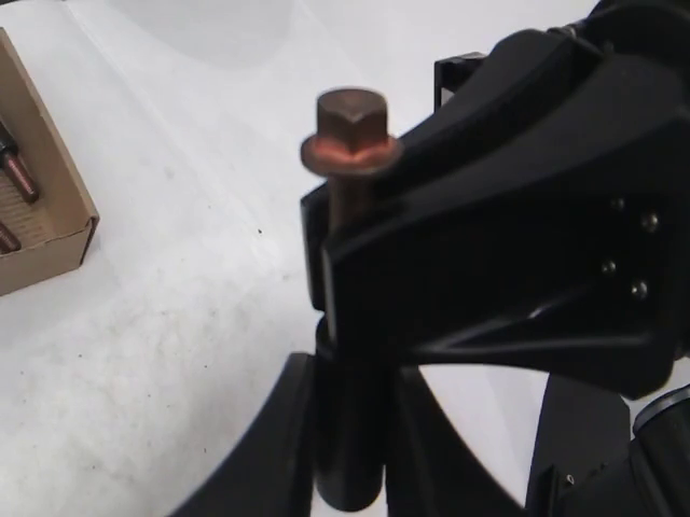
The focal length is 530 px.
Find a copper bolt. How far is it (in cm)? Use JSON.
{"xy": [352, 130], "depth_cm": 8.6}
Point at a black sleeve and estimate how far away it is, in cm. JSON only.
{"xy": [347, 462], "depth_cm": 10.7}
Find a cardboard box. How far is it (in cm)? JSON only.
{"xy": [33, 215], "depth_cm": 31.2}
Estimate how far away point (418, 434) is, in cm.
8.8
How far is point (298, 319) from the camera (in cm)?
38.4
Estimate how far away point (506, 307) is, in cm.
9.7
